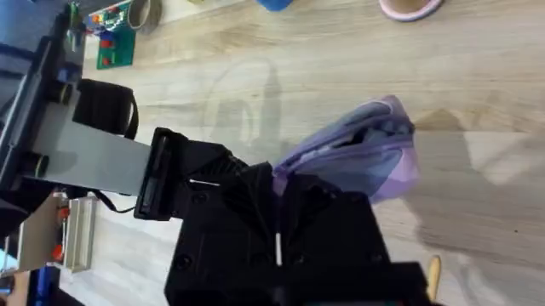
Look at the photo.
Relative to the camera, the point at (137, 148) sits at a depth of 338 mm.
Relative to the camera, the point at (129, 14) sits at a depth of 724 mm.
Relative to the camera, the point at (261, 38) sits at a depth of 533 mm.
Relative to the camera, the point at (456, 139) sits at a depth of 358 mm.
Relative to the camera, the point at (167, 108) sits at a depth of 659 mm.
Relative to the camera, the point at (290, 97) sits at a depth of 489 mm.
